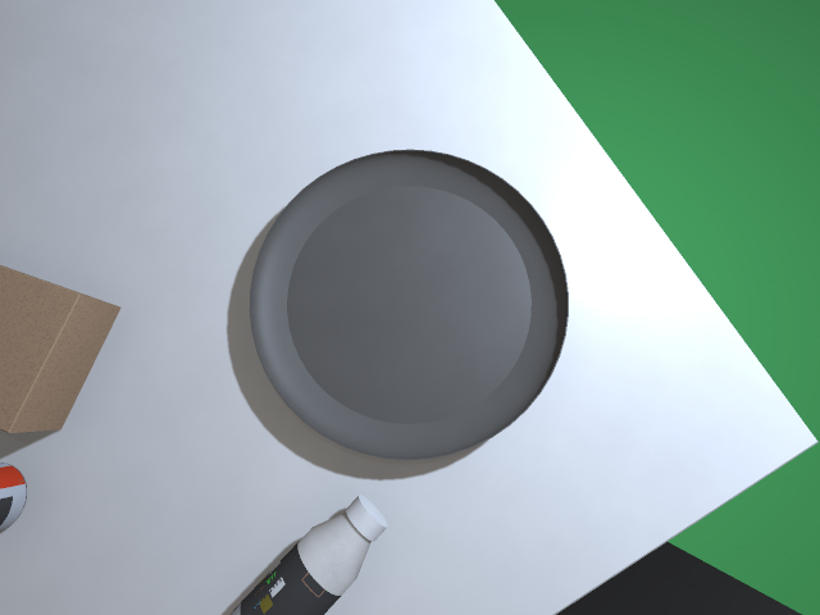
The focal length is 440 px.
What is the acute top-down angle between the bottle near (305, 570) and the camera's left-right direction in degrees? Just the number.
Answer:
45
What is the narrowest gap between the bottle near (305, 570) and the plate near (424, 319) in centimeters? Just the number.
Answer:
2.9
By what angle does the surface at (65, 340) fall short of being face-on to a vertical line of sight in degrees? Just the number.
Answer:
89
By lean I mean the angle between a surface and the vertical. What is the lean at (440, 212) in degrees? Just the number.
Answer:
90
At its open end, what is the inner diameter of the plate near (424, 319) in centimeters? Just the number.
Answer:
25.5
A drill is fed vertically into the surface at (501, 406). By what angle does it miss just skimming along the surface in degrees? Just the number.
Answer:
63
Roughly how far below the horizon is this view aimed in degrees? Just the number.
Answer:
78
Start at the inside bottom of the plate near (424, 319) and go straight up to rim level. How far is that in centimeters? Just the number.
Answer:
1.8
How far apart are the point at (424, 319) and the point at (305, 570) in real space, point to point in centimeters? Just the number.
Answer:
19.8
